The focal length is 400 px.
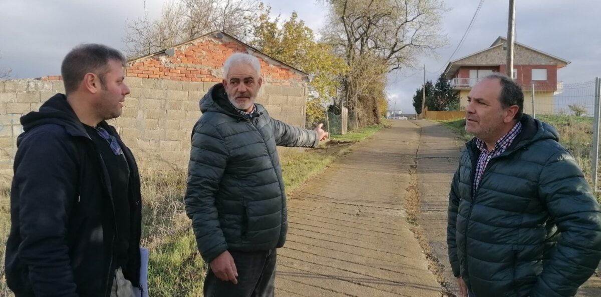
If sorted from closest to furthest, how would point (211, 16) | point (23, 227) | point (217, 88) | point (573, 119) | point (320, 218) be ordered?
point (23, 227)
point (217, 88)
point (320, 218)
point (573, 119)
point (211, 16)

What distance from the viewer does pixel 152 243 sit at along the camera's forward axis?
468 centimetres

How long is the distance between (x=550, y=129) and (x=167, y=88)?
9823 mm

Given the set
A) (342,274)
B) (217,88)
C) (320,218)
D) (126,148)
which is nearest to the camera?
(126,148)

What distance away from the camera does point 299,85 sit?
11.4 metres

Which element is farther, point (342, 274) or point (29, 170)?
point (342, 274)

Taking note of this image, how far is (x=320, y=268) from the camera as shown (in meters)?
4.16

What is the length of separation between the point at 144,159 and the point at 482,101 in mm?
9780

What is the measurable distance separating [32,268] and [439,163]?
34.4 ft

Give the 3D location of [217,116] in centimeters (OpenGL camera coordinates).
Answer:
(-48, 18, -231)

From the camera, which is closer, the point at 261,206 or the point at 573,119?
the point at 261,206

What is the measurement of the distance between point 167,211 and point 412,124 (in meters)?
27.0

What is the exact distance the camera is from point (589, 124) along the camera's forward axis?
11633mm

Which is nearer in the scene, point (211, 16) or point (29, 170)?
point (29, 170)

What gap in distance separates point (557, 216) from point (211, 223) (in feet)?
5.68

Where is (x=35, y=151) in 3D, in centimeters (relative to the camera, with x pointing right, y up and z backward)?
(-97, -1, -148)

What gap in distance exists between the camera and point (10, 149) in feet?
32.4

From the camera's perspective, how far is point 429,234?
5.41 metres

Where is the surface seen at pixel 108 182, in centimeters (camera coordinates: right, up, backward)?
(-81, -14, -169)

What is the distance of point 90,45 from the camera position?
69.1 inches

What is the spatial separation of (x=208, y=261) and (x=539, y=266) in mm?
1717

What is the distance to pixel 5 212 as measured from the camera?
22.9 feet

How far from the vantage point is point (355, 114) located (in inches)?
1002
